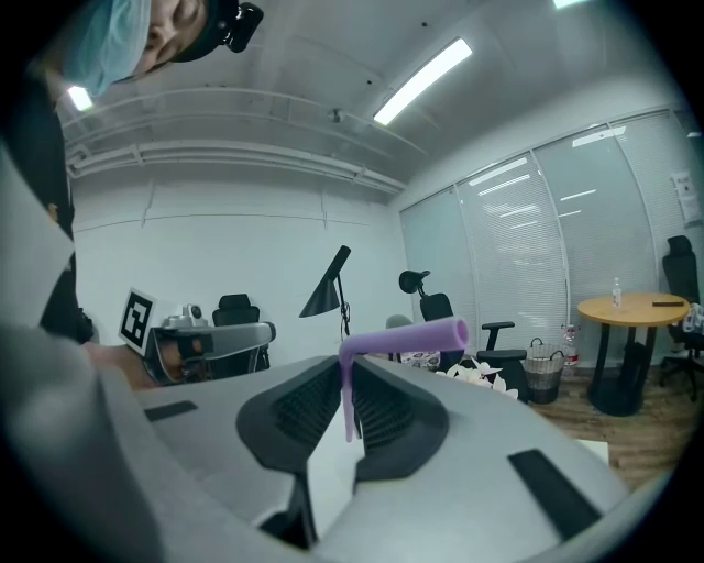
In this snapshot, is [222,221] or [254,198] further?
[254,198]

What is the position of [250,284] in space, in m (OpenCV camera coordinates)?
(-1.202, 0.085, 1.781)

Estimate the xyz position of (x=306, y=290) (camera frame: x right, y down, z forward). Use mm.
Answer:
(-597, 180, 2111)

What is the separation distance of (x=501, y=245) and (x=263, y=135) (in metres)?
3.469

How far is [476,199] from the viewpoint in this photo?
173.6cm

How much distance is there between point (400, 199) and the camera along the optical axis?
2.831 meters

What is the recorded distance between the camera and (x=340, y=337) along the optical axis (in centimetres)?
224.6

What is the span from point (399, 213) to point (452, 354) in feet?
8.543

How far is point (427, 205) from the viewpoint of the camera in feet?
7.853

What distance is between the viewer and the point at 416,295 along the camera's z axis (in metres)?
2.709

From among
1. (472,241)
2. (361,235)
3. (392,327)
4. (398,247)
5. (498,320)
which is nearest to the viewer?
(392,327)

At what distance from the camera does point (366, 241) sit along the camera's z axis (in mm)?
2718

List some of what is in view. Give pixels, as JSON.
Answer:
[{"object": "purple straw", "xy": [409, 335]}]

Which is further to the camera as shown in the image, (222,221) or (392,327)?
(222,221)

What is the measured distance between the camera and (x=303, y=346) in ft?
6.506

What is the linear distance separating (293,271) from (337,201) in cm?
135.6

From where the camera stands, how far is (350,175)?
223.5 centimetres

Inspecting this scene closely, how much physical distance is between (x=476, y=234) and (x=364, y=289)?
175.6 centimetres
